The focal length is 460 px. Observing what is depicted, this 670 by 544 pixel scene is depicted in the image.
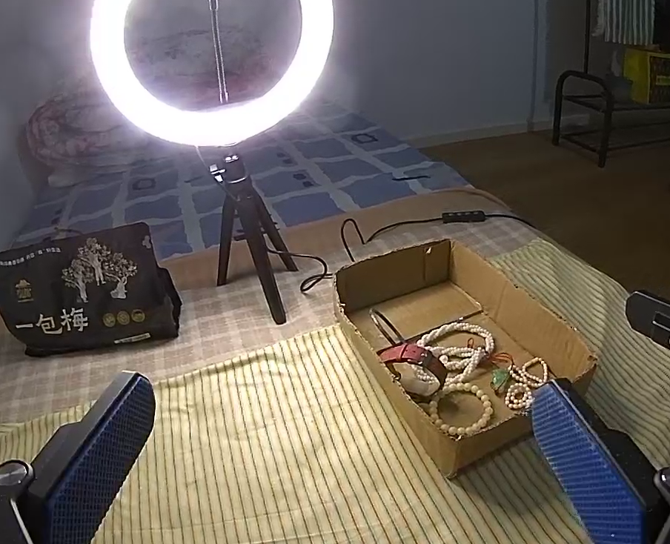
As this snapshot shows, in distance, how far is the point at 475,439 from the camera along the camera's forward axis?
31.9 centimetres

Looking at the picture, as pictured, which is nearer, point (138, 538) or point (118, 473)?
point (118, 473)

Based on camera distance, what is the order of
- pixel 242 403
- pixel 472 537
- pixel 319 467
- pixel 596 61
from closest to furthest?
1. pixel 472 537
2. pixel 319 467
3. pixel 242 403
4. pixel 596 61

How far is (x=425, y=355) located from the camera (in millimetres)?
401

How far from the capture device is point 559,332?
412 mm

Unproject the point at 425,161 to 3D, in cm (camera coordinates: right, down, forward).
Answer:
(20.8, -25.3, 101.4)

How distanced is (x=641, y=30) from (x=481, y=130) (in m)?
1.004

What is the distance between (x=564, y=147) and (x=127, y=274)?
2.059 meters

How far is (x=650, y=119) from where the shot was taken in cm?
219.5

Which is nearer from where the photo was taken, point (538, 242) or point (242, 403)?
point (242, 403)

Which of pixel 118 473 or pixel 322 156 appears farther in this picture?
pixel 322 156

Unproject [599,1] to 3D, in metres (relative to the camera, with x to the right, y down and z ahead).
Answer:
(1.138, -1.147, 1.467)

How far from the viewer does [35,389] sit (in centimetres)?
45.7

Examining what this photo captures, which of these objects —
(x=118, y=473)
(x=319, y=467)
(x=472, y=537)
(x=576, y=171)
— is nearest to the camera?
(x=118, y=473)

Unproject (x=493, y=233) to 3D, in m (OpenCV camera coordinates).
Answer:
(0.247, -0.059, 0.685)

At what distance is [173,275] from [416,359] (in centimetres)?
41.3

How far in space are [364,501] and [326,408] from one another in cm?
11.1

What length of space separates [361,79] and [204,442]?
5.609 feet

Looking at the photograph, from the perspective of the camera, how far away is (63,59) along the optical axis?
4.216ft

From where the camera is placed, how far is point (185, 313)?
0.583 m

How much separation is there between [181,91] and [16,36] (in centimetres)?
109.6

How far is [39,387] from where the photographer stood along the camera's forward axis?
1.518 ft

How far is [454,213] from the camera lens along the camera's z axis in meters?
0.738
